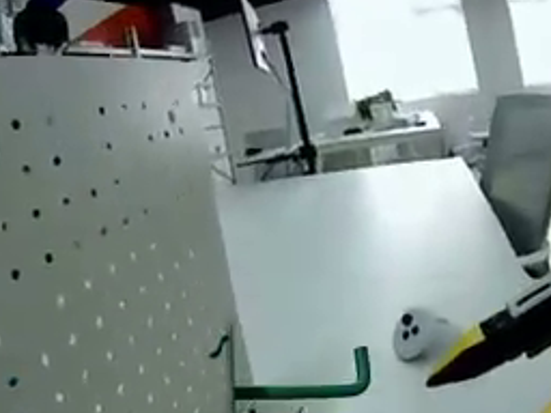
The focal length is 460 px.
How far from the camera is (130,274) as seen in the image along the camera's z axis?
30.3cm

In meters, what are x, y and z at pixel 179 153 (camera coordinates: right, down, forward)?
(-0.082, -0.046, 0.384)

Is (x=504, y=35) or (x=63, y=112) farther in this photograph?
(x=504, y=35)

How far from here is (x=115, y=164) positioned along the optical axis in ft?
0.980

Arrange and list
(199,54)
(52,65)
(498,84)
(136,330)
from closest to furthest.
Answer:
(52,65) < (136,330) < (199,54) < (498,84)

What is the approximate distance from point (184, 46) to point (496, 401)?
4671 millimetres

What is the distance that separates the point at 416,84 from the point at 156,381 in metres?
5.546

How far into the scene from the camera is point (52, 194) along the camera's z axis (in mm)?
240

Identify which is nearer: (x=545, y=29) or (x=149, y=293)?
(x=149, y=293)

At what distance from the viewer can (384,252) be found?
905 millimetres

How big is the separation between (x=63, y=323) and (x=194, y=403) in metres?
0.172

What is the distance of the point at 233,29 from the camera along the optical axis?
17.618 feet

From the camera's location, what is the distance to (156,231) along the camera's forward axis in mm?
339

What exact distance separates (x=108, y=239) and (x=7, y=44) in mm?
2732

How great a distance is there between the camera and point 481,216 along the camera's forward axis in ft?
3.277

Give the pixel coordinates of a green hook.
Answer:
[295,392]

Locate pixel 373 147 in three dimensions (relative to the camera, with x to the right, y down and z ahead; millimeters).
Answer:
(767, -458, 3480)

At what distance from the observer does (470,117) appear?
5.207m
